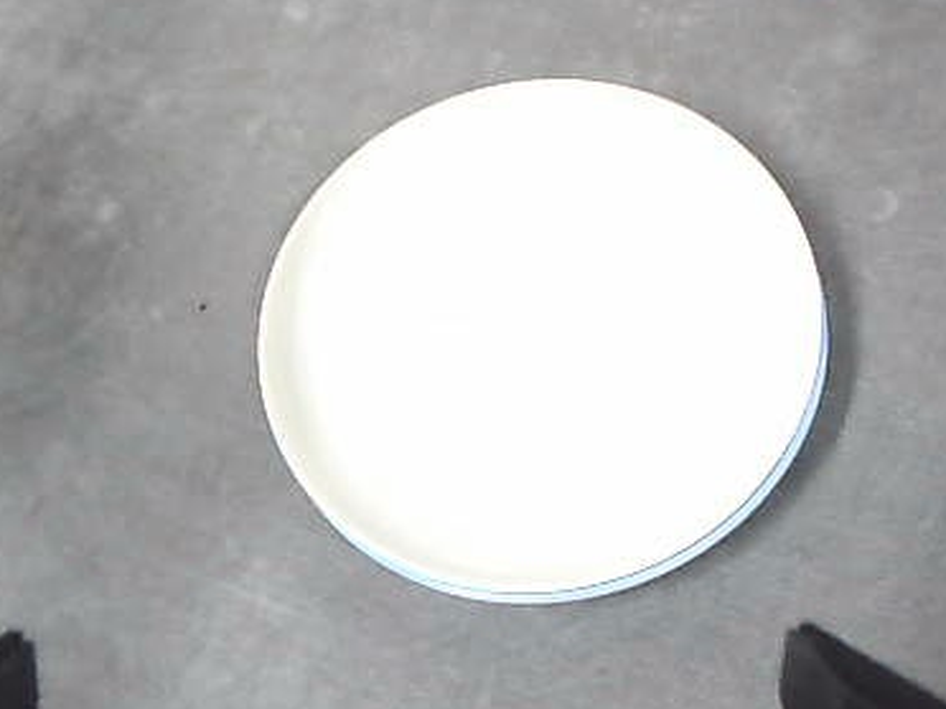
Question: the white plate near (545, 331) how wide
Measure in cm.
Answer: 20.7 cm

